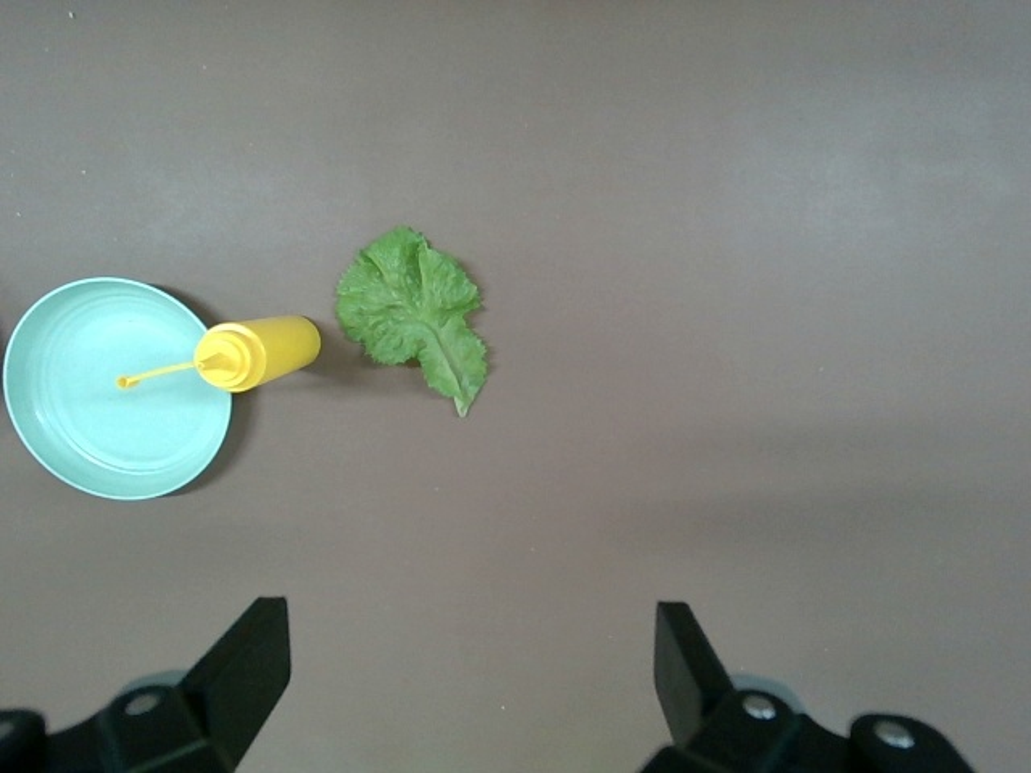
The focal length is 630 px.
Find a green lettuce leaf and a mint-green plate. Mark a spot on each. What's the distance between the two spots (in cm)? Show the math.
Green lettuce leaf: at (406, 297), depth: about 54.5 cm
Mint-green plate: at (140, 442), depth: about 56.9 cm
Offset across the image: about 28.1 cm
Depth offset = 56.9 - 54.5 = 2.4 cm
Straight-line distance = sqrt(offset across the image^2 + depth offset^2) = sqrt(28.1^2 + 2.4^2) = 28.2 cm
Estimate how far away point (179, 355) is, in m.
0.556
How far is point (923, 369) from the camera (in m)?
0.564
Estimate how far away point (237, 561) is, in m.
0.594
